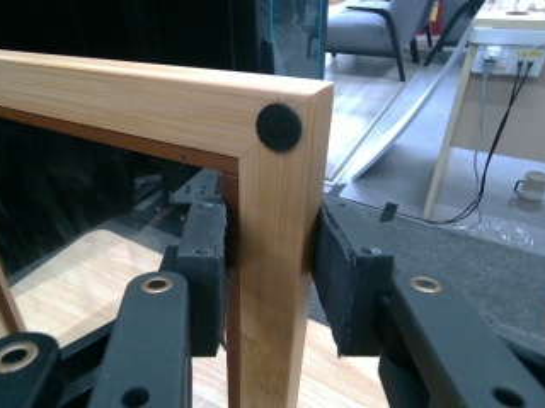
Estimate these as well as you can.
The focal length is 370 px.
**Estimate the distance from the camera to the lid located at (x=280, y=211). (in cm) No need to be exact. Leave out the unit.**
8

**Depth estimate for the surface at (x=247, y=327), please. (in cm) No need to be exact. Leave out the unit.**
10

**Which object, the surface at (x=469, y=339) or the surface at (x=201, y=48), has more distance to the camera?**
surface at (x=201, y=48)

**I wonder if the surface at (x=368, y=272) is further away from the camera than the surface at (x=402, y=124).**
No.

